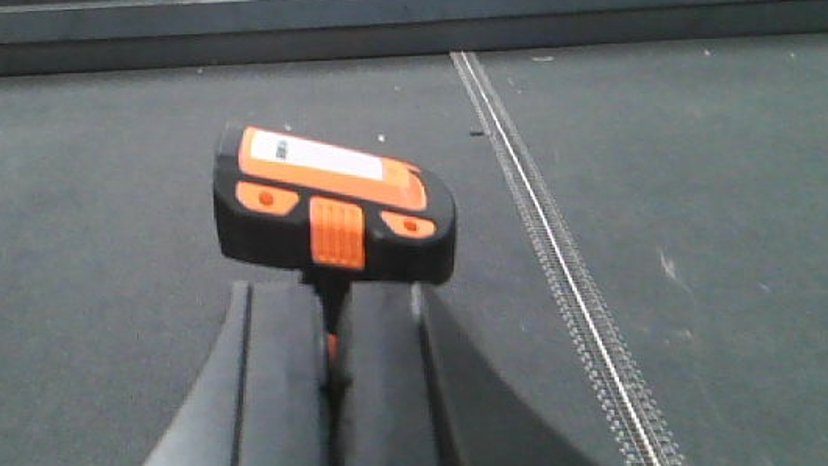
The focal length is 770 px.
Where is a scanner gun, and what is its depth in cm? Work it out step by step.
Position in the image: (332, 208)
Edge pixels: (215, 210), (452, 266)
Apparent span = √((452 - 215)² + (266 - 210)²) = 244 px
Physical span ≈ 9.6 cm
Distance from the camera = focal length × physical span / apparent span = 770 × 9.6 / 244 = 30.3 cm
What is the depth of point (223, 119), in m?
0.766
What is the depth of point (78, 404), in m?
0.438
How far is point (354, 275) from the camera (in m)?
0.301
